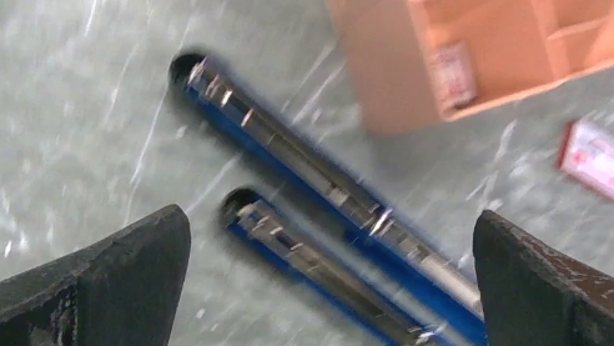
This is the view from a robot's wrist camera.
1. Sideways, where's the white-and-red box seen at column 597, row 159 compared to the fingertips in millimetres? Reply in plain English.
The lateral shift required before the jaws line up with the white-and-red box seen at column 597, row 159 is 193 mm right.
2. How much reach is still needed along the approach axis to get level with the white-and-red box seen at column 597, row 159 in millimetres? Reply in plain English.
The fingertips would come level with the white-and-red box seen at column 597, row 159 after a forward move of 179 mm.
